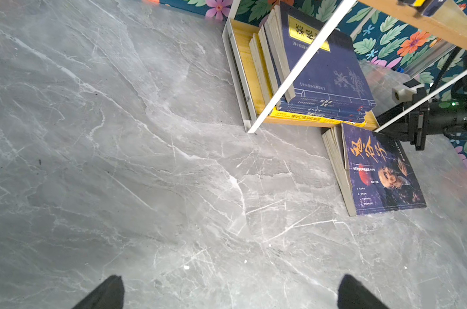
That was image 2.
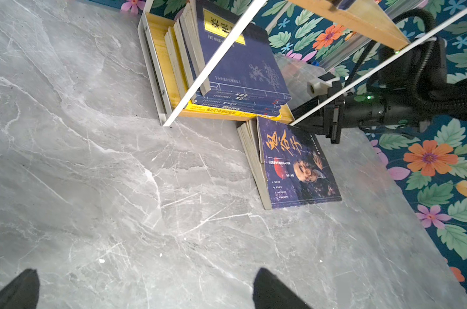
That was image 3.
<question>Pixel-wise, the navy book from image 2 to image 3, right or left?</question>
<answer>left</answer>
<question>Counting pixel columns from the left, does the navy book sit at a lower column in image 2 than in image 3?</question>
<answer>no</answer>
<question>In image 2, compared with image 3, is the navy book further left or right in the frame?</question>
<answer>right</answer>
